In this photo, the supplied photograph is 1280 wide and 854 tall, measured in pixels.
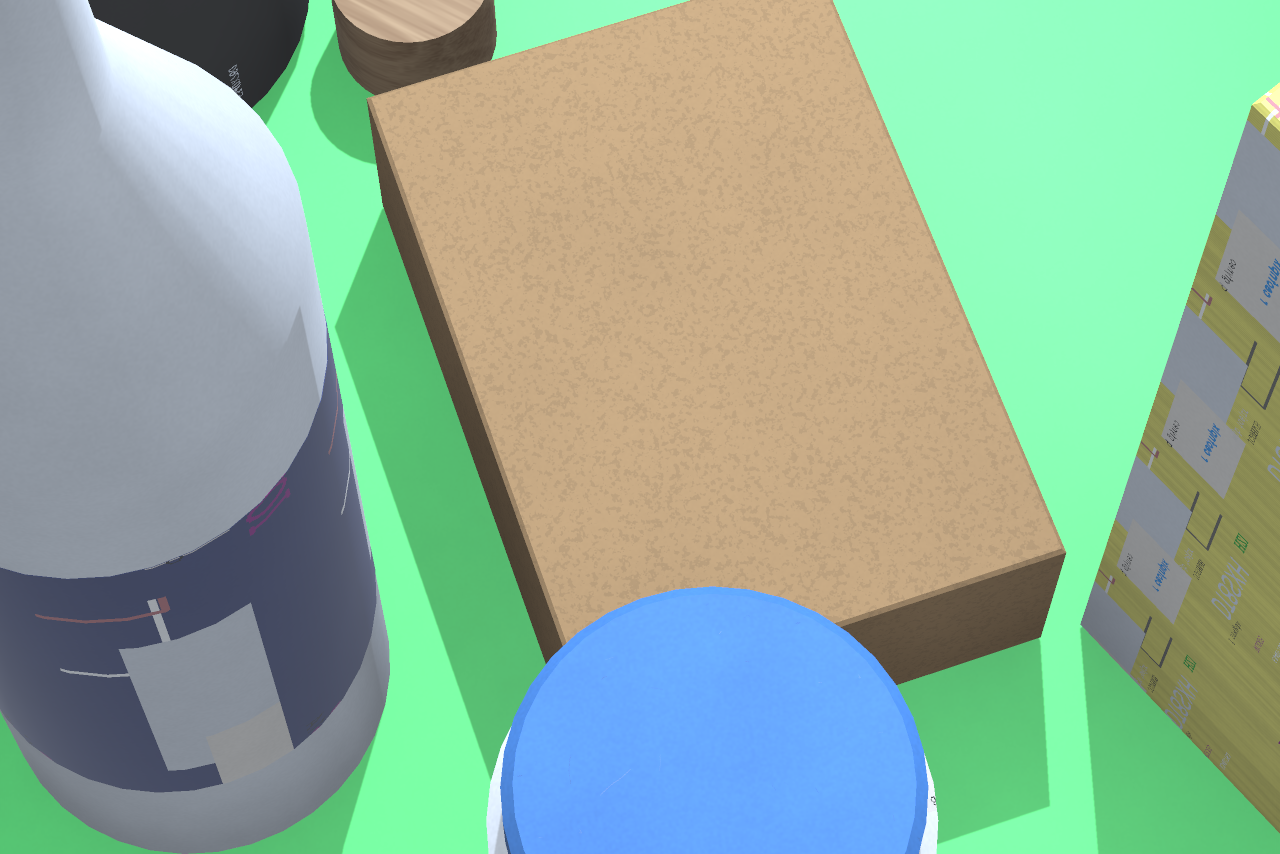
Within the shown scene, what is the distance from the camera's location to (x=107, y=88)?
47.6cm

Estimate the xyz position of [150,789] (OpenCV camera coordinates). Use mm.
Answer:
(-90, 66, 644)

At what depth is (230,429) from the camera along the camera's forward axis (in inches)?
20.48

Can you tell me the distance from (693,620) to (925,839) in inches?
2.04

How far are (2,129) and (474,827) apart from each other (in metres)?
0.259

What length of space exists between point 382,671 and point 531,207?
0.095 m

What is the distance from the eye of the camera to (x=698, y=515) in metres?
0.658

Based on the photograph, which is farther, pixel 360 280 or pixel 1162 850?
pixel 360 280

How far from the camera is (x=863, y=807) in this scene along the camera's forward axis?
0.550m

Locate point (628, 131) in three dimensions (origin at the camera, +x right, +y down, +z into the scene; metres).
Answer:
(-0.002, -0.058, 0.690)

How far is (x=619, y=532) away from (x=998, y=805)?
0.096 metres

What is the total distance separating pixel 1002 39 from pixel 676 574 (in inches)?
6.48

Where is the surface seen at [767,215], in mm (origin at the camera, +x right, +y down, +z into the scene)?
(25, -41, 683)

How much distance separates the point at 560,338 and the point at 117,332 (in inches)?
7.36

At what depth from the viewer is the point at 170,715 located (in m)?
0.607

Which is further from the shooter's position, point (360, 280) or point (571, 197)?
point (360, 280)

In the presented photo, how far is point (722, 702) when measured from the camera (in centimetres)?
55.7

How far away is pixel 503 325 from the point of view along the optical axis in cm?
67.4

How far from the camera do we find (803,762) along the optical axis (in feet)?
1.814

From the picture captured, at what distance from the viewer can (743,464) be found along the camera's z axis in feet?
2.173
